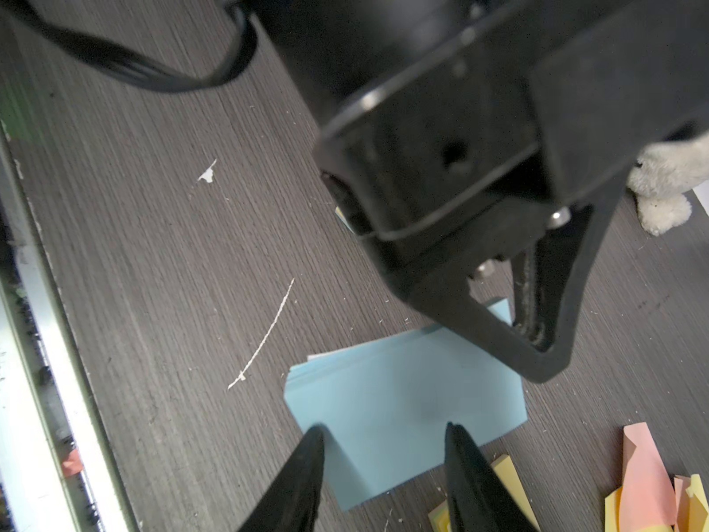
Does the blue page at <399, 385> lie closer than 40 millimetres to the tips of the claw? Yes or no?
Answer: Yes.
